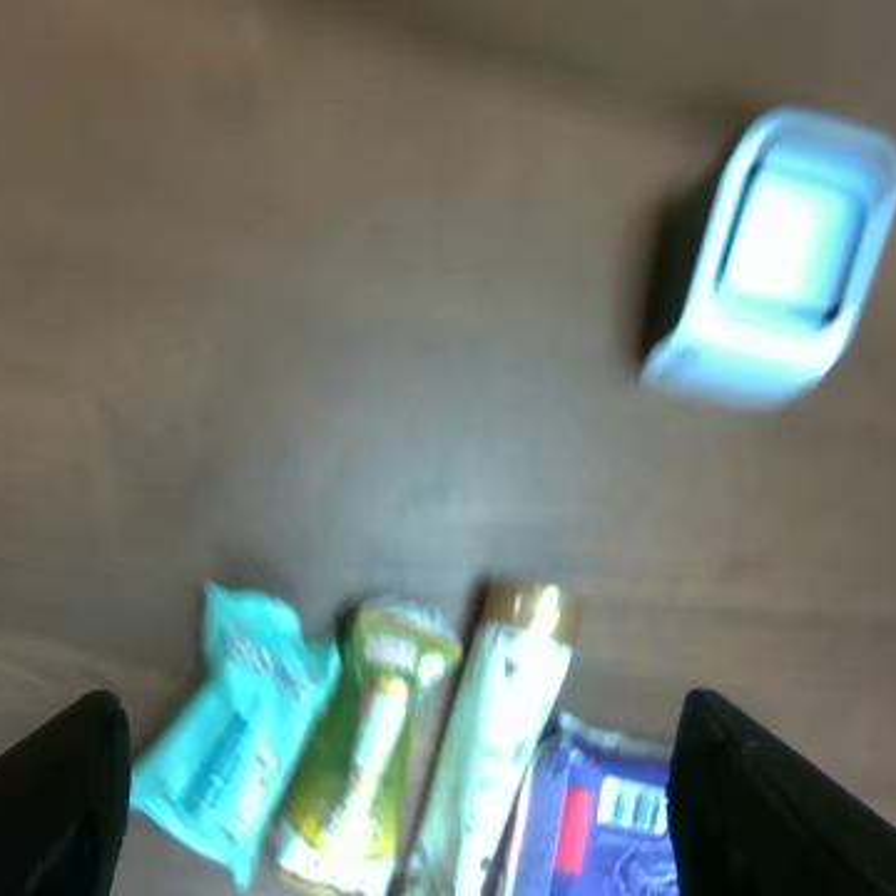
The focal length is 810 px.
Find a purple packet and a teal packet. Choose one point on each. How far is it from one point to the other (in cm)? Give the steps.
Purple packet: at (591, 825), depth ~ 37.2 cm
Teal packet: at (215, 772), depth ~ 38.0 cm
Gap in the image plane ~ 17.7 cm
Depth gap = 38.0 - 37.2 = 0.8 cm
Total distance = sqrt(gap in the image plane**2 + depth gap**2) = sqrt(17.7**2 + 0.8**2) = 17.7 cm
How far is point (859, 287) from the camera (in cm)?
41.1
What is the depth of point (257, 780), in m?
0.383
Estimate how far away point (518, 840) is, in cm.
37.8
